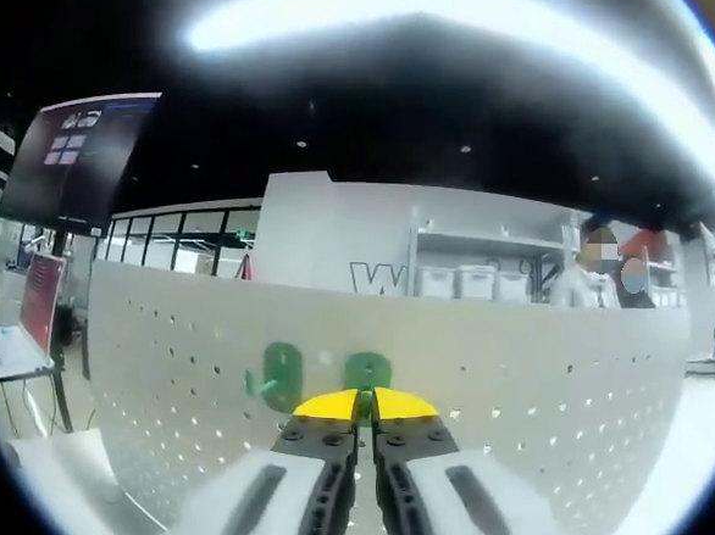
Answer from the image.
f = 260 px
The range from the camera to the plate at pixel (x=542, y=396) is 0.4 feet.
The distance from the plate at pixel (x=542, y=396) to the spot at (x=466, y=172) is 9.3 feet.
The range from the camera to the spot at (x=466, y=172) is 8.1 feet.
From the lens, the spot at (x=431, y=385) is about 0.4 feet away.
